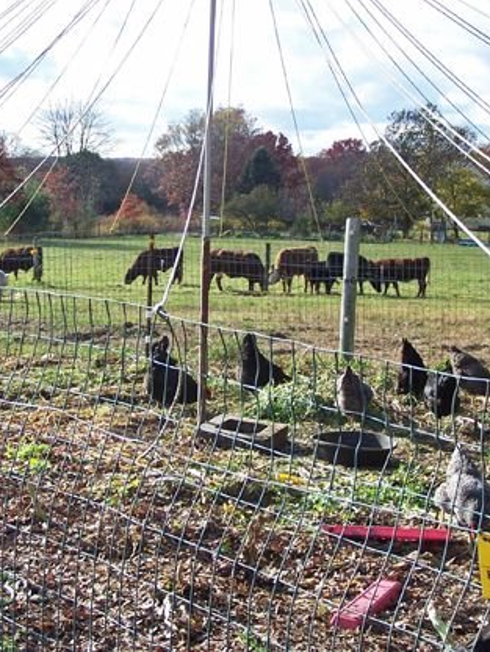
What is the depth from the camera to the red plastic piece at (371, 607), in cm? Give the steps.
Edge pixels: (338, 628), (399, 581)
Physical size parallel to the image plane ~ 29.9 cm
Size in the image = sqrt((399 - 338)**2 + (628 - 581)**2) = 77 px
Focal length ~ 870 px
Depth = focal length * physical size / size in the image = 870 * 29.9 / 77 = 337.8 cm
